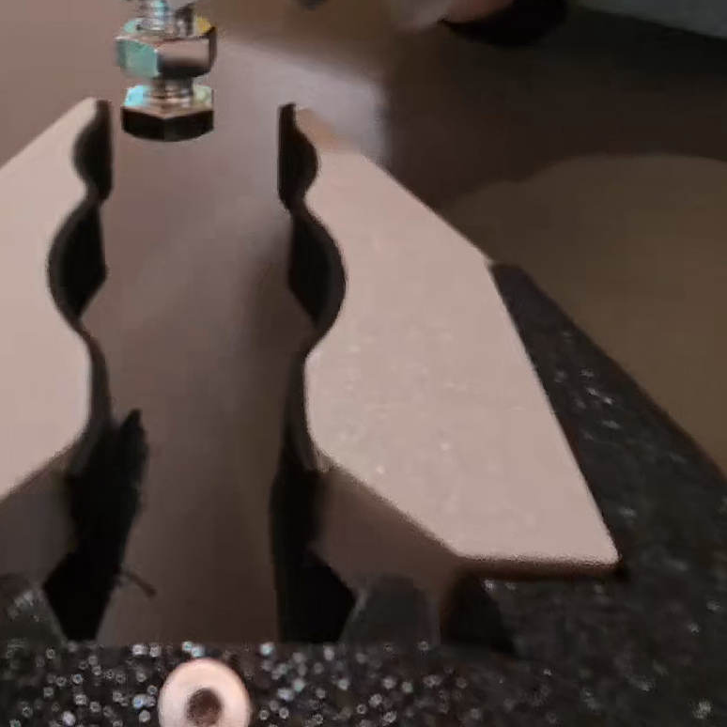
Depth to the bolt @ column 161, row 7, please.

I'd say 11.2cm.

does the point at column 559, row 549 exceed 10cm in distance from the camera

nope

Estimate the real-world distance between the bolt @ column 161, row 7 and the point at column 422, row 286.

6.4cm

